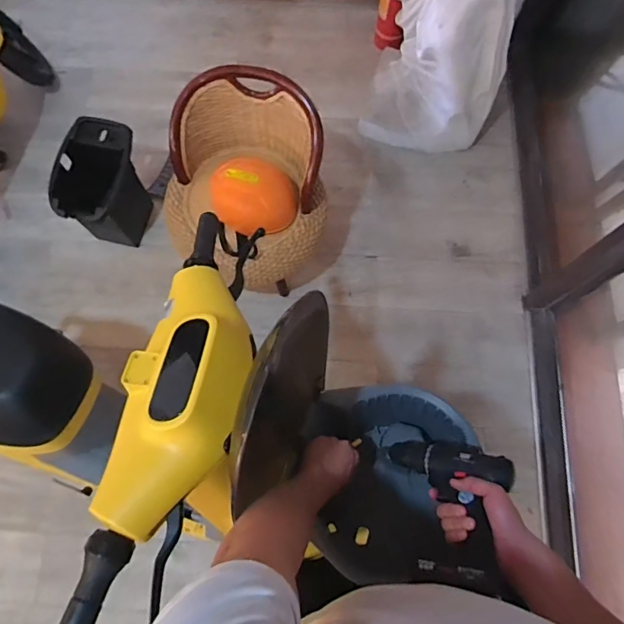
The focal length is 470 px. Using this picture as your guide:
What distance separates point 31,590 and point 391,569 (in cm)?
125.8

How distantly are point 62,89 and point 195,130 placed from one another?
0.975 metres

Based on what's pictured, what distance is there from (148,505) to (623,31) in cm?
200.4

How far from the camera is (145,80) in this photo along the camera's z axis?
1973 millimetres

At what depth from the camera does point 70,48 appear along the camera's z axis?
2017mm

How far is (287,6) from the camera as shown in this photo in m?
2.032

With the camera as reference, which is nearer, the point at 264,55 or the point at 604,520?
the point at 604,520

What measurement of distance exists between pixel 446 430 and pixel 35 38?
227.3 centimetres

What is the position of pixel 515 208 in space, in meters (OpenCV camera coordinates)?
(0.782, -0.398, 1.824)

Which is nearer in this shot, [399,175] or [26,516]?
[26,516]

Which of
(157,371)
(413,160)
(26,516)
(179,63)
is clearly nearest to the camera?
(157,371)

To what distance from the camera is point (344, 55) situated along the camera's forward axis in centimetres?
209.8

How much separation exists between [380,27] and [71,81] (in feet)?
4.208

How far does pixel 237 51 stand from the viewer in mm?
2087

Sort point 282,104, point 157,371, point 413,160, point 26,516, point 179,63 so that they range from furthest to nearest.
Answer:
1. point 179,63
2. point 413,160
3. point 26,516
4. point 282,104
5. point 157,371

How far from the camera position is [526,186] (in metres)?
1.899

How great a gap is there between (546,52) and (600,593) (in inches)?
76.32

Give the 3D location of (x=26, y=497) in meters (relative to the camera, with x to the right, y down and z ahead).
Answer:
(-0.915, 0.594, 1.494)

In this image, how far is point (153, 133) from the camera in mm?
2072

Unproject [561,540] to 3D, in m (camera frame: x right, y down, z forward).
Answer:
(0.767, 0.704, 1.451)

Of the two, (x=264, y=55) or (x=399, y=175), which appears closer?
(x=399, y=175)

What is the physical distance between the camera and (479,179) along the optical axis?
177.0 centimetres

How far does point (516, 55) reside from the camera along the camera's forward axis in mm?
2019
